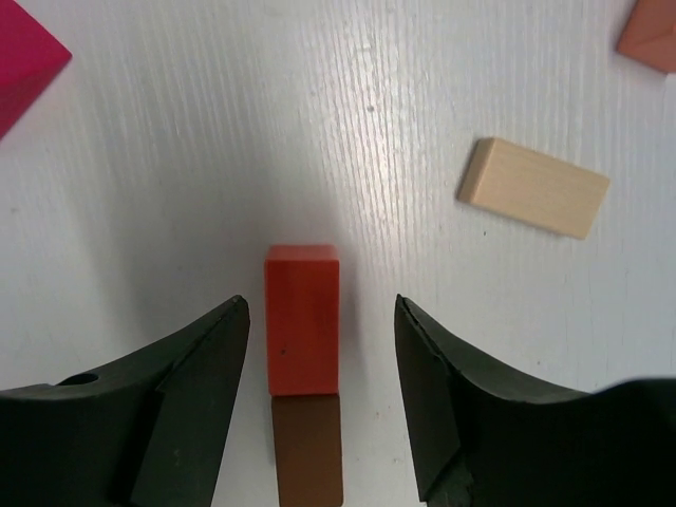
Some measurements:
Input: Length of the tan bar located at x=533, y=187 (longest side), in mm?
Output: 62 mm
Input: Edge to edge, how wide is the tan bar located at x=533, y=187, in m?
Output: 0.030 m
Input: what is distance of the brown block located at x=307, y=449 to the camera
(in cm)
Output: 18.1 cm
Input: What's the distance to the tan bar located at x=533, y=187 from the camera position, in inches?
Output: 7.0 in
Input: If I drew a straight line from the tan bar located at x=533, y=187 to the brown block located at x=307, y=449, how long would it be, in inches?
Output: 6.0 in
